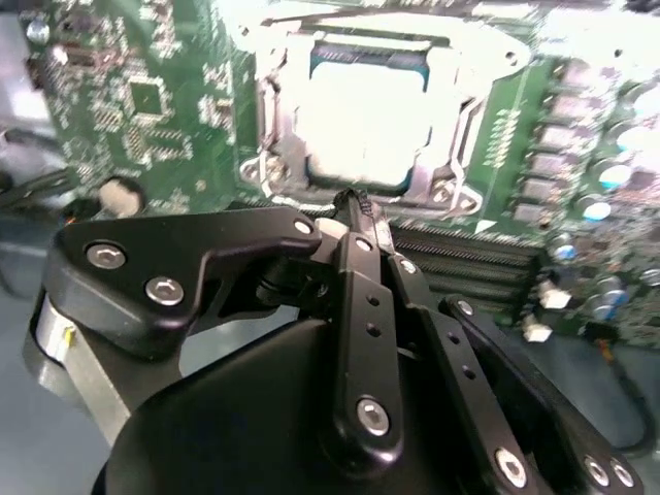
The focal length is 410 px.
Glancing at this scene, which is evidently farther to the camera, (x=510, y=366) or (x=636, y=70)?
(x=636, y=70)

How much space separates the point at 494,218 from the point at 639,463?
0.105 metres

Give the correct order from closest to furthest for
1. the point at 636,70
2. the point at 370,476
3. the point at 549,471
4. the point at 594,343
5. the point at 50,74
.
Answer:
the point at 370,476
the point at 549,471
the point at 636,70
the point at 50,74
the point at 594,343

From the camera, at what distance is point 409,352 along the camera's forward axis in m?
0.098

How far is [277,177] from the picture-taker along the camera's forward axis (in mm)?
175

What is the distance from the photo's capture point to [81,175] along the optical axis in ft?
0.666

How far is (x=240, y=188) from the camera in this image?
0.619 ft

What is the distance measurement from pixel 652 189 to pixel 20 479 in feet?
0.809

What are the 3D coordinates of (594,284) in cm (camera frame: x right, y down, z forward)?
(11.9, 1.8, 18.1)

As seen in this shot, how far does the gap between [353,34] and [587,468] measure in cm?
13.8

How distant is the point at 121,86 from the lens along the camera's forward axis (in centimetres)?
17.2

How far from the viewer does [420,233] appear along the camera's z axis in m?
0.183

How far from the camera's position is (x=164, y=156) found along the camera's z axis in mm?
187

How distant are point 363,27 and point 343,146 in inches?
1.66

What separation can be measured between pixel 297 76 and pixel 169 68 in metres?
0.056

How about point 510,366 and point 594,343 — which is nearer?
point 510,366

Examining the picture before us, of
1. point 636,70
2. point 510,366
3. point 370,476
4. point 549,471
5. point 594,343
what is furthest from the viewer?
point 594,343

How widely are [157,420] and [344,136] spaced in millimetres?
124

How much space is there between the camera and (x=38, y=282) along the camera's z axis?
21.0cm

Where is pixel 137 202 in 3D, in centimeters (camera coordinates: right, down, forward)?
(-9.3, -2.0, 19.8)

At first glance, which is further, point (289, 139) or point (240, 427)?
point (289, 139)

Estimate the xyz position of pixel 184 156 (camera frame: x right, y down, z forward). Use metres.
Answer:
(-0.066, -0.040, 0.185)

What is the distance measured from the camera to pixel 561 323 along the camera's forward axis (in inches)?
7.71
